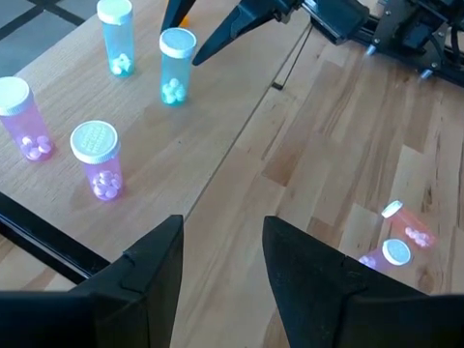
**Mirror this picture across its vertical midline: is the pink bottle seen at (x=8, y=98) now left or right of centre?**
right

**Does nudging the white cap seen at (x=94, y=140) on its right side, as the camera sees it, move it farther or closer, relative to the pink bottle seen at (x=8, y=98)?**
closer

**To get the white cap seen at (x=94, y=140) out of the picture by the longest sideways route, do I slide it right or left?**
right

